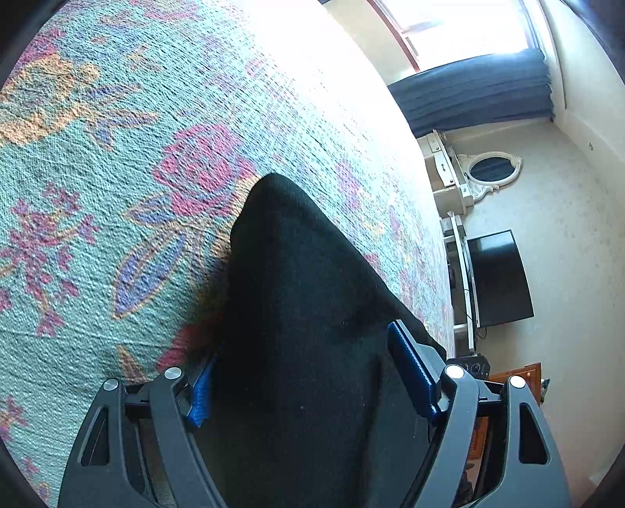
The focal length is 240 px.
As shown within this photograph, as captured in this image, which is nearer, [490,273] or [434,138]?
[490,273]

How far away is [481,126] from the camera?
231.9cm

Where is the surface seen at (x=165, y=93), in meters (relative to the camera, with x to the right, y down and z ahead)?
(-0.083, -0.096, 0.092)

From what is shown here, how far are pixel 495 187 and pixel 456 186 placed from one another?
0.69 m

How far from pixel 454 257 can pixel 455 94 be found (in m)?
2.04

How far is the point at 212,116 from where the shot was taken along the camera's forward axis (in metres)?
0.12

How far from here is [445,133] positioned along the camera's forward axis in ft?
8.57

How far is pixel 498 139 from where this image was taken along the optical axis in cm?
221.9

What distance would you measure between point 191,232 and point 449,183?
2.64m

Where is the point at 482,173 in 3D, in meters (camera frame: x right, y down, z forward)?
(2.122, -1.113, 2.305)

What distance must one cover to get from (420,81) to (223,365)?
317.9 cm

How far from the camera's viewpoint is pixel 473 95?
6.299 ft

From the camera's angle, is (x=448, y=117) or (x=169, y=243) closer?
(x=169, y=243)

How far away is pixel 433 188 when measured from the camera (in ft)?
7.48

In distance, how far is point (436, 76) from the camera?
6.185 ft

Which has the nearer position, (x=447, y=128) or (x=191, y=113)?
(x=191, y=113)

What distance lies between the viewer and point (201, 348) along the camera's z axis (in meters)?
0.10

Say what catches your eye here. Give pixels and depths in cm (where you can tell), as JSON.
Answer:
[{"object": "floral bedspread", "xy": [117, 164], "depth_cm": 7.4}, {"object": "oval mirror", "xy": [488, 170]}, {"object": "black pants", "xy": [305, 297]}, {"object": "black TV", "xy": [496, 278], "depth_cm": 159.2}]
